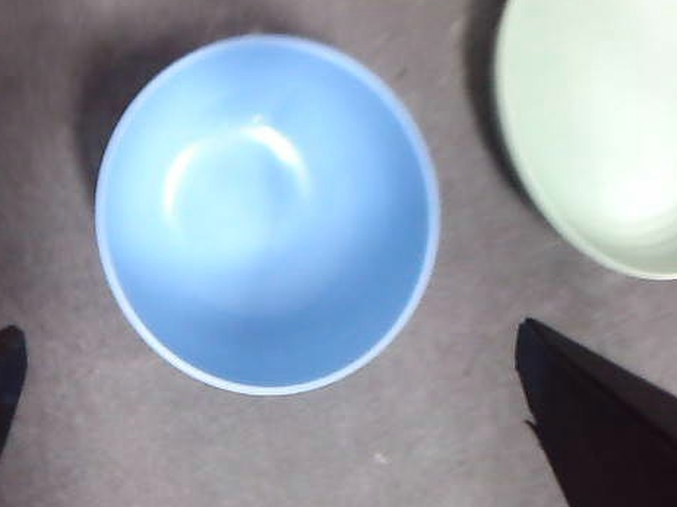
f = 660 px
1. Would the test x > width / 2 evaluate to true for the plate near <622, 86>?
yes
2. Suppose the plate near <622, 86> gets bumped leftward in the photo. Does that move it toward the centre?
yes
